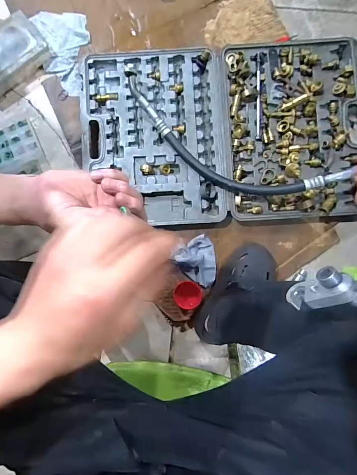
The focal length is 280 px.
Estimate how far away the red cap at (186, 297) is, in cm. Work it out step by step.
Opposite edges: (187, 280), (187, 310)
True span: about 7.4 cm
Span in pixels = 310 - 280 = 30 px
Distance from the camera = focal length * true span / span in pixels = 280 * 7.4 / 30 = 69.1 cm
